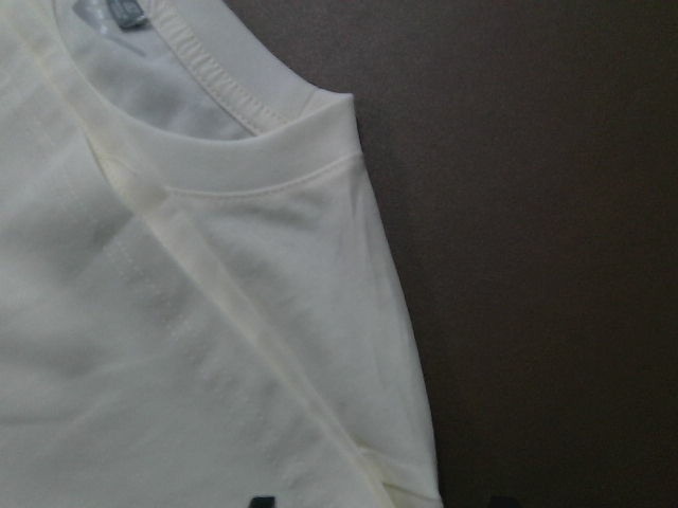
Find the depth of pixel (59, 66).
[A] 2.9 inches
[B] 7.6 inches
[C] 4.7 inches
B
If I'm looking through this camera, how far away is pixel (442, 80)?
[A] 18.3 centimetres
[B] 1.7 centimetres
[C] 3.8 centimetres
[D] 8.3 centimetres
A
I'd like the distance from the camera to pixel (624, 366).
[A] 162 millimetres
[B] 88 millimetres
A
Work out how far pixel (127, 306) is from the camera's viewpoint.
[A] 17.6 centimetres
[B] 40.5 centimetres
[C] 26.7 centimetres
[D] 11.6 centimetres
A
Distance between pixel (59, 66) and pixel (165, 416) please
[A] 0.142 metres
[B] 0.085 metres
A
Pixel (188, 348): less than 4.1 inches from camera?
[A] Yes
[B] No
B
